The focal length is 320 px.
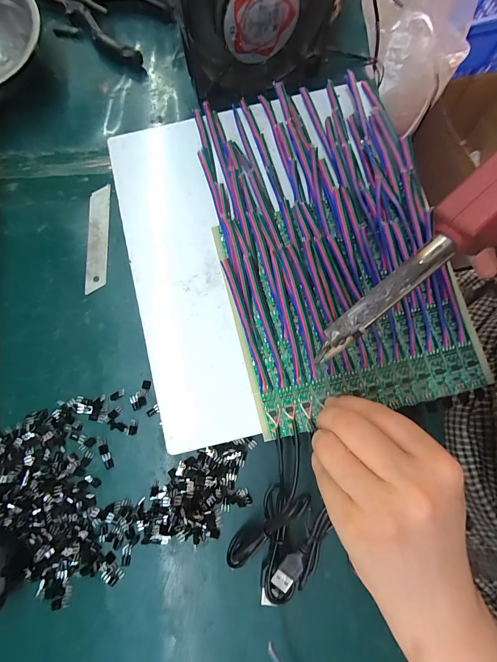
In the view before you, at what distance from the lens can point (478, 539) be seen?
29.3 centimetres

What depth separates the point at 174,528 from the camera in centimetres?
23.2

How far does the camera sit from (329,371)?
0.229 m

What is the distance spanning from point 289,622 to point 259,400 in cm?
16.4

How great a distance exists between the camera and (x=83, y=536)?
0.231 meters

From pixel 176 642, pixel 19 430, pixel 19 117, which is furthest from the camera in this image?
pixel 19 117

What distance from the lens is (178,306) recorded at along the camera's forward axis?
0.779 feet

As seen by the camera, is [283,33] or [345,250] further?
[283,33]

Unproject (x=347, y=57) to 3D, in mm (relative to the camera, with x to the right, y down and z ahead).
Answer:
(95, -261, 318)

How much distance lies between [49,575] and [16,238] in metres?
0.272

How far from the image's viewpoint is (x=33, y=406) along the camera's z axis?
0.832ft

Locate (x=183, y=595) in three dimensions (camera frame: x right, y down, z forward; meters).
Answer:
(-0.047, 0.193, 0.227)

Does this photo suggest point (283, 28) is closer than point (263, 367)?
No

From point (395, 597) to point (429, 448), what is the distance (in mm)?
78

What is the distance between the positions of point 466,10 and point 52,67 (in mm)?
713

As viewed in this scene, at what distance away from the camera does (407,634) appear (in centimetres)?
16.0

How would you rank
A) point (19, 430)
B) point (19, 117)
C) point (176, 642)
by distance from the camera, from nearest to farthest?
point (176, 642) < point (19, 430) < point (19, 117)

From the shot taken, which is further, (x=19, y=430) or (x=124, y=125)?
(x=124, y=125)

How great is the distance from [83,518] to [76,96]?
379 millimetres

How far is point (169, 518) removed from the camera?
0.235m

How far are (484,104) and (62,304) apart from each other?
1269mm

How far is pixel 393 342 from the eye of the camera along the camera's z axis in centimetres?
23.4

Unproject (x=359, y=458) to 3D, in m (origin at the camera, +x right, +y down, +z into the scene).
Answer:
(0.055, 0.064, 0.159)
